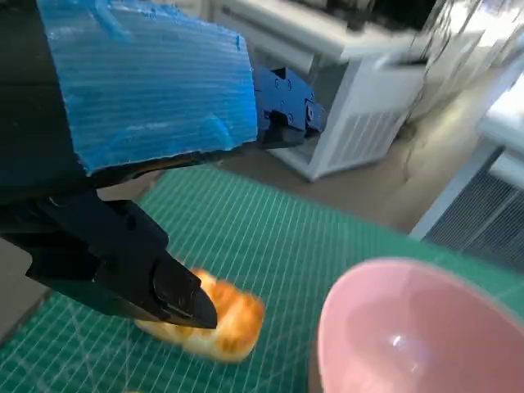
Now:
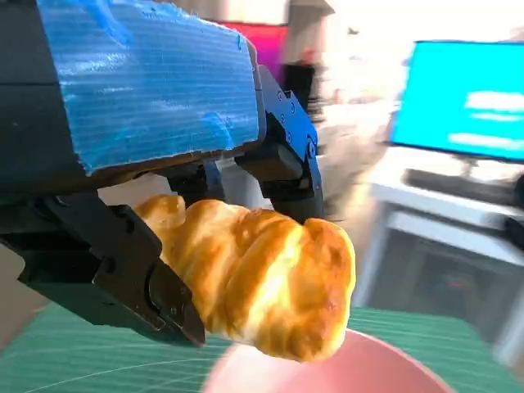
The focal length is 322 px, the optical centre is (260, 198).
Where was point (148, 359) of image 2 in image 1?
[247, 250]
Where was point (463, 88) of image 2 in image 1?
out of view
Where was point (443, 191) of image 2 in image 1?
out of view
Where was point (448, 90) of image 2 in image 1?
out of view
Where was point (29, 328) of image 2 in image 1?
[145, 199]
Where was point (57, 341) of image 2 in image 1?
[169, 215]
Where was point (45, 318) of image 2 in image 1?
[157, 193]
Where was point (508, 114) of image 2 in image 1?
out of view
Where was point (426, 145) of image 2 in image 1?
out of view
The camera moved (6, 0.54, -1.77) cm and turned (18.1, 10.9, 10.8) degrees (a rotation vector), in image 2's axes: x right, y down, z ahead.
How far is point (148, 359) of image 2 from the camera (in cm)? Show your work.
Match in image 1: (247, 250)
Lens distortion: small
With the camera's turn undone = (247, 250) rotated by (-18.1, -10.9, -10.8) degrees = (201, 375)
Shift in x = 201 − 148 = 53 px
Pixels from centre = 201 − 260 = -59 px
Depth = (focal length × move right − pixels from centre × move ahead) ÷ shift = (322 × 6 − (-59) × (-1.77)) ÷ 53 = (1932 − 104.43) ÷ 53 = 1827.57 ÷ 53 = 34.5 cm
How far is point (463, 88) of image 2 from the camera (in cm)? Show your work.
Match in image 1: out of view, so can't triangulate
Estimated depth ≈ 97.8 cm
